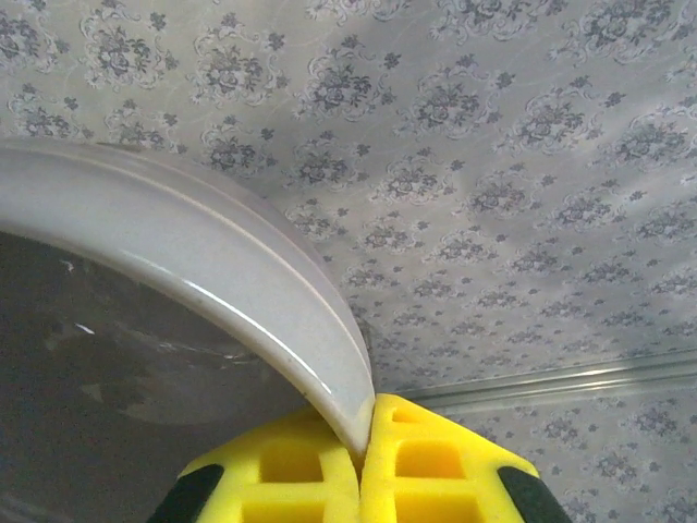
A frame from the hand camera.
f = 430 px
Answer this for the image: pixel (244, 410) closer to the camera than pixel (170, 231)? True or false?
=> false
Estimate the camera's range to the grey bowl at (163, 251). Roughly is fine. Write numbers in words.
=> six centimetres
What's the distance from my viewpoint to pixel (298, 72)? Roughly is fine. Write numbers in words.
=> thirty-three centimetres
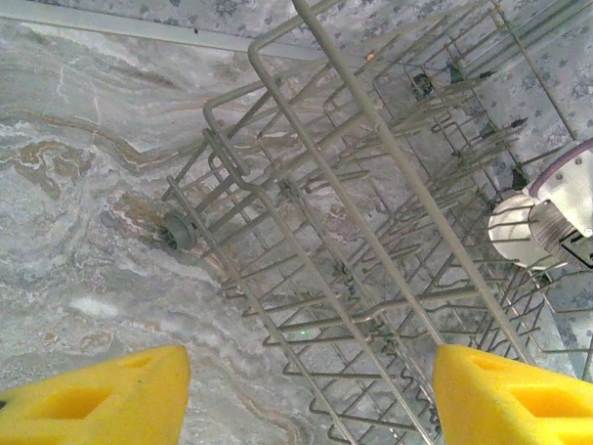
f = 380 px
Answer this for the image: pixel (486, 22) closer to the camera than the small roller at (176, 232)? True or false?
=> false
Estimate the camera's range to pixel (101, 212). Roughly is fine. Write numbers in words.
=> thirty-two centimetres
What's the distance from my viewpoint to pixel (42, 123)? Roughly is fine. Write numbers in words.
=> thirty-one centimetres
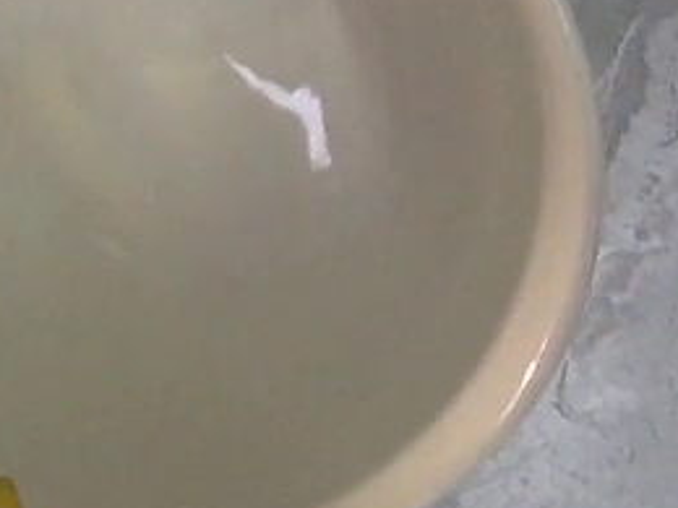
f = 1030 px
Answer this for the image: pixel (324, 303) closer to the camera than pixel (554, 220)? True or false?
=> false
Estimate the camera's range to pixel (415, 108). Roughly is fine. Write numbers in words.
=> fifteen centimetres
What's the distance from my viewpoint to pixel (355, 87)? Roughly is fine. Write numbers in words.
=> sixteen centimetres
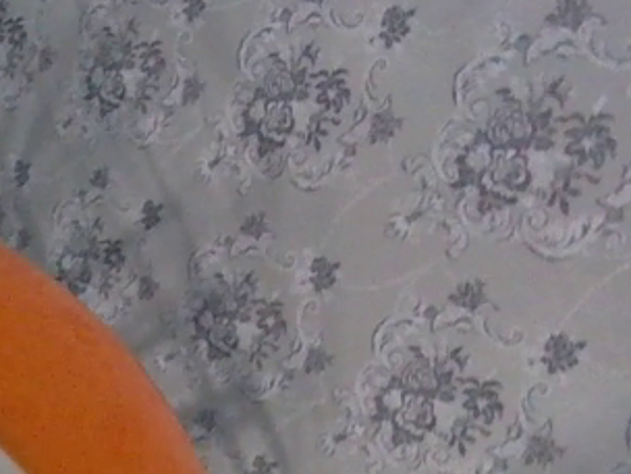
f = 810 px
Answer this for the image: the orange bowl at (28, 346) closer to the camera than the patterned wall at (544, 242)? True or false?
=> true
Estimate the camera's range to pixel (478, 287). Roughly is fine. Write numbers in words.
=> twenty-seven centimetres
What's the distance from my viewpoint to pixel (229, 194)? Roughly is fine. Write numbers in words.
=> thirty-two centimetres
